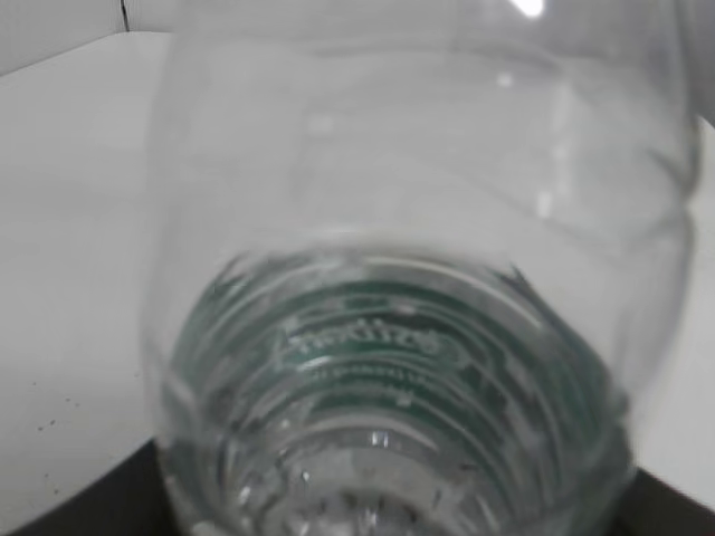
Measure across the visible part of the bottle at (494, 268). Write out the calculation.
Actual size ≈ 25.1 cm
Edge pixels: (150, 268), (687, 268)
Apparent size = 687 − 150 = 537 px
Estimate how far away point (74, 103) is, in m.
0.424
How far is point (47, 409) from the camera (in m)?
0.180
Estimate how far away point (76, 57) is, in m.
0.532
